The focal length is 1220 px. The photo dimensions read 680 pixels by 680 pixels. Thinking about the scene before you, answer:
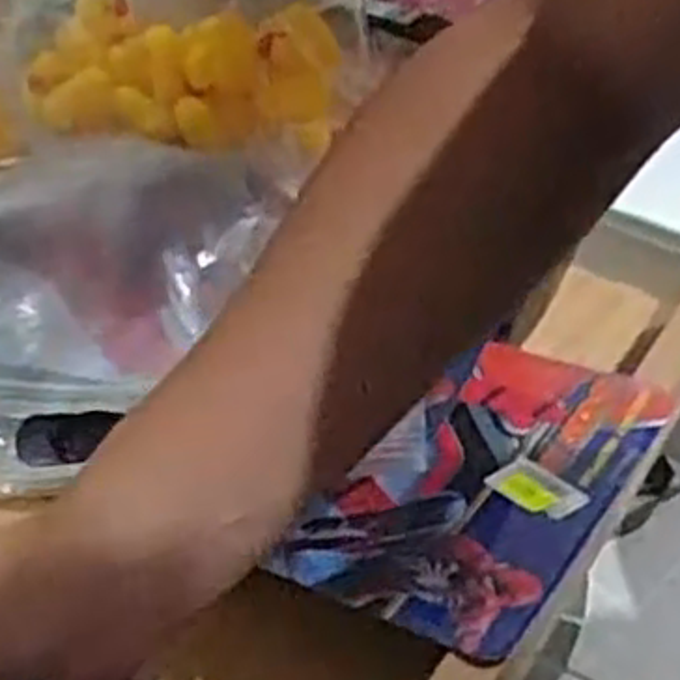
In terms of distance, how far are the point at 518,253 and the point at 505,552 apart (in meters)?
0.126

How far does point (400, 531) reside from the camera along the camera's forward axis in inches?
17.71

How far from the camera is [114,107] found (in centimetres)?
52.8

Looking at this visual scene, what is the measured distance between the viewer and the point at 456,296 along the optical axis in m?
0.358

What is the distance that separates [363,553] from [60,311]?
146mm

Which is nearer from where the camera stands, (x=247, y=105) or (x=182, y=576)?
(x=182, y=576)

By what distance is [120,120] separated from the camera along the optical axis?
0.527m

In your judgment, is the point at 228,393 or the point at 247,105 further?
the point at 247,105

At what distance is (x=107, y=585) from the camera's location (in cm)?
32.1

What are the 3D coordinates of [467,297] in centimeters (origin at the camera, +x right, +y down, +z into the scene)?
(3.7, -1.2, 36.0)

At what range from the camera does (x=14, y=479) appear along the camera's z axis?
1.363ft

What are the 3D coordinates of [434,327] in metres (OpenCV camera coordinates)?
(0.027, -0.003, 0.358)

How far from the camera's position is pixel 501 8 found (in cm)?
35.9

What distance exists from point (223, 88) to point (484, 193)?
211 millimetres

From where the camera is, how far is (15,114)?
0.522 metres

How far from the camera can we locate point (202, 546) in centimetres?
33.1

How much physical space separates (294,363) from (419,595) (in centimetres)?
12.4

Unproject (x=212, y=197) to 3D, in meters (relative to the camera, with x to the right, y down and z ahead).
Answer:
(-0.051, -0.057, 0.490)

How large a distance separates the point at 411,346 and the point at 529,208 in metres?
0.051

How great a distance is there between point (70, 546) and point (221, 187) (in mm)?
211
